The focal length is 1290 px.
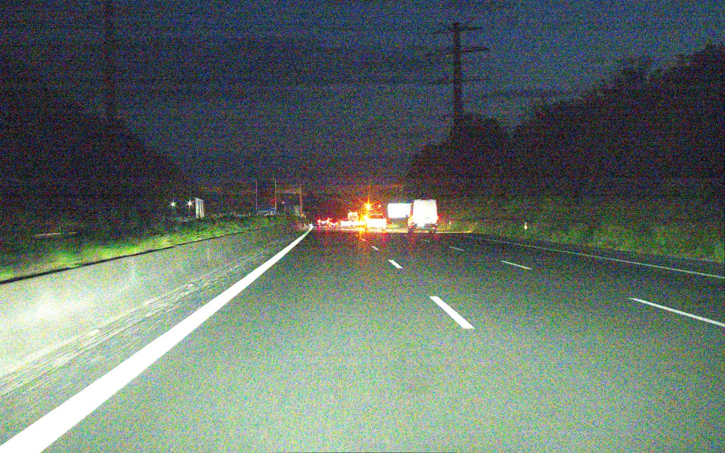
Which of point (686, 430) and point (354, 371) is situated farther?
point (354, 371)

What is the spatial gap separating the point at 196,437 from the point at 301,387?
8.35ft

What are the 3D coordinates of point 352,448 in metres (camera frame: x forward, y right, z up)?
(8.39, -0.05, -1.46)

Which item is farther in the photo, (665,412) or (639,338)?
(639,338)

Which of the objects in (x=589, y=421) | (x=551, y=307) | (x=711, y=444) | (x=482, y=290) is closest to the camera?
(x=711, y=444)

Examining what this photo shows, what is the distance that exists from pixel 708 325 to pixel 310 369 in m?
7.19

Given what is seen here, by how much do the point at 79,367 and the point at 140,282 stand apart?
296 inches

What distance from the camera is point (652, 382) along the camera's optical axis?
11.7 m

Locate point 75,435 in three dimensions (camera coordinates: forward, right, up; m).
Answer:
(8.72, -1.92, -1.43)

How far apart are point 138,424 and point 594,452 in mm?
3242

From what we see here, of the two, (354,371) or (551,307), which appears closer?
(354,371)

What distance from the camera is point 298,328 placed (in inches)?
659

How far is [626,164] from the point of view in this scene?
76073 mm

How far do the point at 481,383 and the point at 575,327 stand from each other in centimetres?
581

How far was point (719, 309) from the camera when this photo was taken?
793 inches

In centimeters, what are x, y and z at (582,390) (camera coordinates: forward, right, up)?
(1108, 191, -144)

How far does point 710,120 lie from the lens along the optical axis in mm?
64800

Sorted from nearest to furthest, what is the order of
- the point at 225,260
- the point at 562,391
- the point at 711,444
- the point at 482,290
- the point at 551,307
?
the point at 711,444, the point at 562,391, the point at 551,307, the point at 482,290, the point at 225,260

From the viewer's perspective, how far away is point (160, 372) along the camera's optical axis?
12.2 m

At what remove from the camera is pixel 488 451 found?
325 inches

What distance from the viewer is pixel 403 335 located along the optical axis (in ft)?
51.7

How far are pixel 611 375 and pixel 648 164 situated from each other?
188 feet

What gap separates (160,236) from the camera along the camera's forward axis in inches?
952
